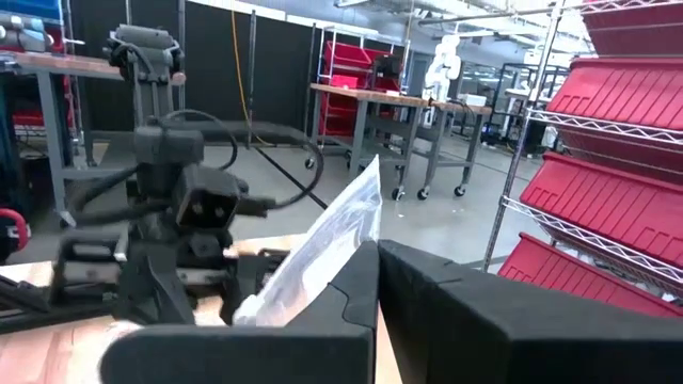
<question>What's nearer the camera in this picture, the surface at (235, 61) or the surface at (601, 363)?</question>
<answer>the surface at (601, 363)</answer>
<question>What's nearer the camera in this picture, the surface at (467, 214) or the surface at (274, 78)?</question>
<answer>the surface at (467, 214)</answer>
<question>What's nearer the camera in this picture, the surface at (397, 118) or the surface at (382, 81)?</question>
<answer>the surface at (397, 118)</answer>
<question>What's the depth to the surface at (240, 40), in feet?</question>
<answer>13.5 ft</answer>
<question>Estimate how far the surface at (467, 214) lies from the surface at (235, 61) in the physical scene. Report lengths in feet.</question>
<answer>10.5 ft</answer>
